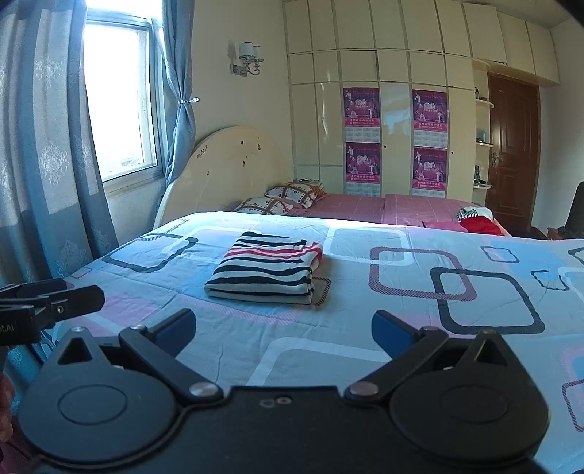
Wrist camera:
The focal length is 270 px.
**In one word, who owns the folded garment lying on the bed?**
Unknown

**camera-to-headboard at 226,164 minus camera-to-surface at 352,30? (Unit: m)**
-0.41 m

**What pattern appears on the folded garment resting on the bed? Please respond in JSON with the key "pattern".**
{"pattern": "stripes"}

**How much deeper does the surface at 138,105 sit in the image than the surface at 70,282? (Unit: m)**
0.58 m

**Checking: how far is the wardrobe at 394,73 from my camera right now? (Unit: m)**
2.29 m

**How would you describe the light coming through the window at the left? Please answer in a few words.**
Bright, overexposed daylight

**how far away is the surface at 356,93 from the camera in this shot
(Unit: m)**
2.54 m

